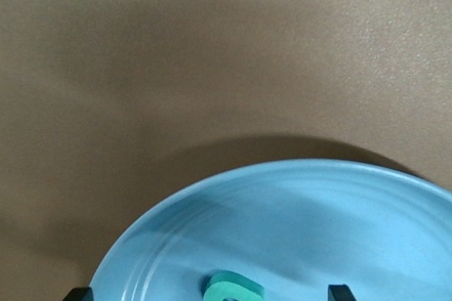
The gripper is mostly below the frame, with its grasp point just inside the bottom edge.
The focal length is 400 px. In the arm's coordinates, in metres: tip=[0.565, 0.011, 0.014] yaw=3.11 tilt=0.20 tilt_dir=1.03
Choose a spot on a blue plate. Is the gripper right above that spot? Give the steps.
Blue plate: pixel (441, 247)
Going straight down, the gripper lands at: (214, 278)
Error right in the image ≈ 0.095 m
Error up in the image ≈ 0.017 m
Image right, in the arm's axes = (cos(yaw), sin(yaw)) = (cos(3.11), sin(3.11)) = (-1.000, 0.032)
Image up, in the arm's axes = (-sin(yaw), cos(yaw)) = (-0.032, -1.000)
Move = error right × image right + error up × image up = 0.095 × (-1.000, 0.032) + 0.017 × (-0.032, -1.000) = (-0.096, -0.014) m
Goal = tip + move = (0.565, 0.011) + (-0.096, -0.014) = (0.469, -0.003) m
Distance to move = √((-0.096)² + (-0.014)²) = 0.097 m
Lined up (within 0.02 m)? 0.097 ≥ 0.02, so no
